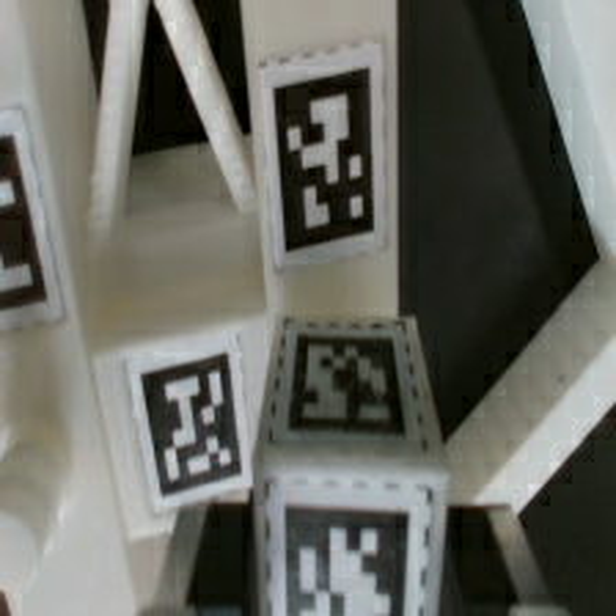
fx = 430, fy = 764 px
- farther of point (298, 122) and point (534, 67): Point (534, 67).
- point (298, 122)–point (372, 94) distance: 1.8 cm.
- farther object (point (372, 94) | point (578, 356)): Point (578, 356).
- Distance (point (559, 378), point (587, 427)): 1.7 cm.
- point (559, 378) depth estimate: 21.1 cm.
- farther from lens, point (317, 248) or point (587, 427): Point (587, 427).
